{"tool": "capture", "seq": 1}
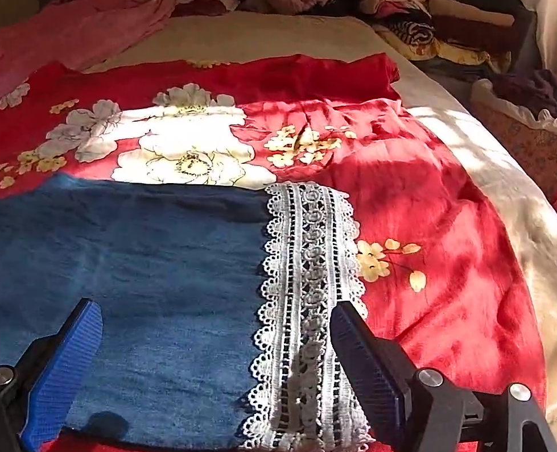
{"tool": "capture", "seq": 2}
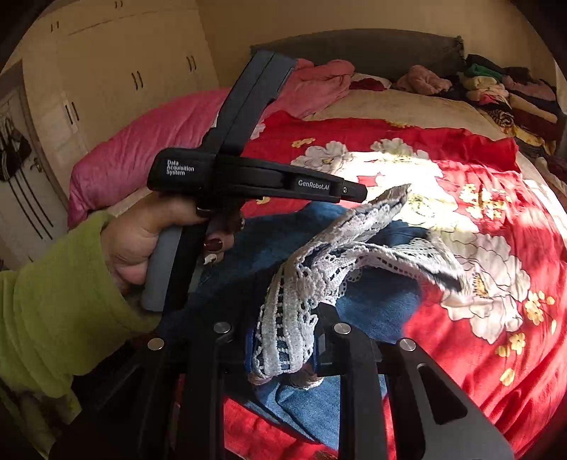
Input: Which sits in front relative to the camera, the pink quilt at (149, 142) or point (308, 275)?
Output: Point (308, 275) is closer to the camera.
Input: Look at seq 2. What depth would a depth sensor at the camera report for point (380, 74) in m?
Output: Its depth is about 1.334 m.
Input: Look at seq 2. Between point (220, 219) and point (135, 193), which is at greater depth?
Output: Point (135, 193) is more distant.
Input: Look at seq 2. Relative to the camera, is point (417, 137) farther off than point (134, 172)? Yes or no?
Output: no
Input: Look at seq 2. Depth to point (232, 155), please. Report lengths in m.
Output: I'd estimate 0.120 m.
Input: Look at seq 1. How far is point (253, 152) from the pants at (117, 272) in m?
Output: It's about 0.226 m.
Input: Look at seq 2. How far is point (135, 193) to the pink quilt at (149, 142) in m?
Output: Estimated: 0.164 m.
